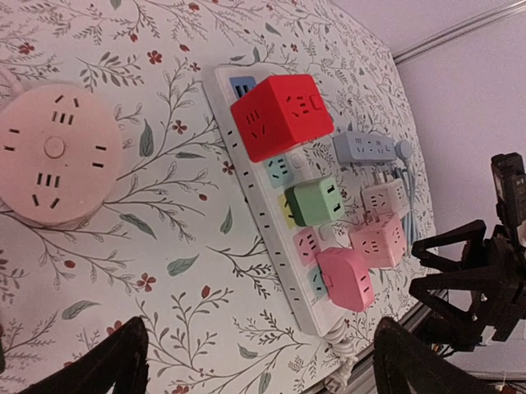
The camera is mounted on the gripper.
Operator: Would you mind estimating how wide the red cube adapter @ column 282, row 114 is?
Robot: 3.1 inches
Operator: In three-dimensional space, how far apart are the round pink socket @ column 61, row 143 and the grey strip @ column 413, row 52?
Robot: 37.1 inches
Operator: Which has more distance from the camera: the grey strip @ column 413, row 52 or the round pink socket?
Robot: the grey strip
